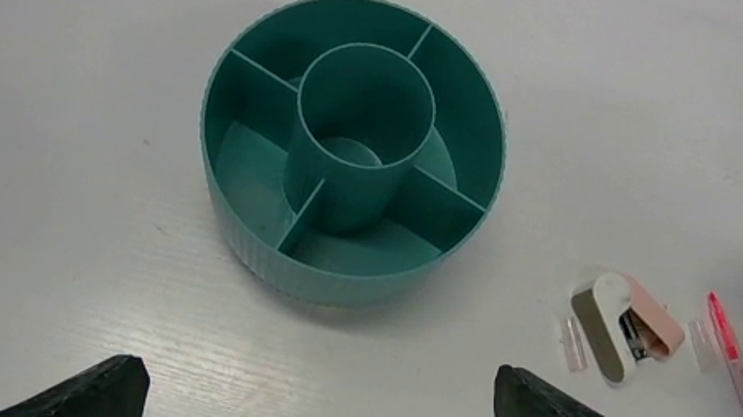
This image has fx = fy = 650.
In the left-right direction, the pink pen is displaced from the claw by 25.5 cm to the right.
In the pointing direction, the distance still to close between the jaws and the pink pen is 17.1 cm.
